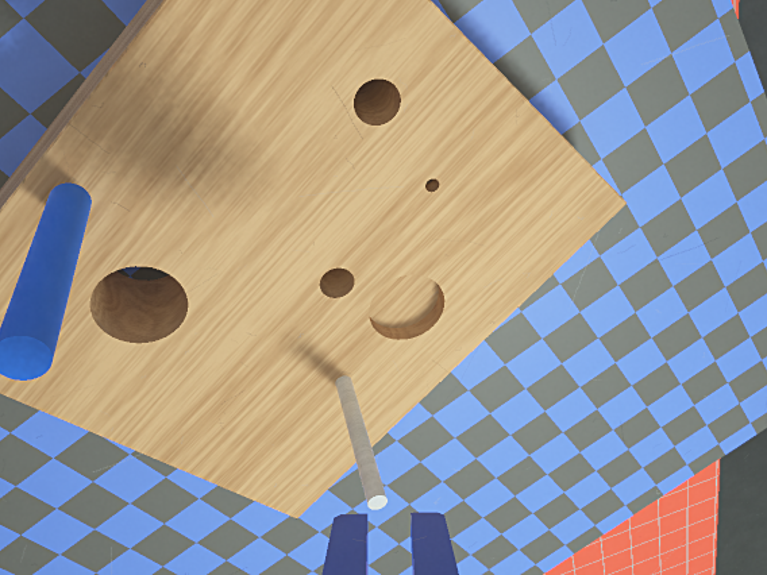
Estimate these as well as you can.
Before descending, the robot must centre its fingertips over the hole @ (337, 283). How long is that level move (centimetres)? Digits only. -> 0.5
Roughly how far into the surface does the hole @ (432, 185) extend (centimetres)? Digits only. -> 0.6
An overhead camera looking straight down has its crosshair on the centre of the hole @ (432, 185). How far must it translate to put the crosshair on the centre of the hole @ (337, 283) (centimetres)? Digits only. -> 4.3
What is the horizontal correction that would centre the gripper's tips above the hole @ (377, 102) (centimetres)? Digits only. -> 6.2
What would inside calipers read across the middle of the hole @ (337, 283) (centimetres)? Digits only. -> 1.1
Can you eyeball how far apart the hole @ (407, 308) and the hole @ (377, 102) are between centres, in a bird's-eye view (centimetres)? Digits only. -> 7.1
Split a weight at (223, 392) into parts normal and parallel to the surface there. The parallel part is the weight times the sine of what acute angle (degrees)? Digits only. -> 0
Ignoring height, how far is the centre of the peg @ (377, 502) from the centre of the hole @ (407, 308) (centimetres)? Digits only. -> 3.5
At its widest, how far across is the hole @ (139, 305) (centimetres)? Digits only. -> 2.7
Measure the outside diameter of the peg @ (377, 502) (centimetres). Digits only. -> 0.6
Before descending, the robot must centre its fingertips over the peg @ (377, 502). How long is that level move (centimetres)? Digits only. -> 4.0
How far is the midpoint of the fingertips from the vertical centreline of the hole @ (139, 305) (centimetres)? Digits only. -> 5.4
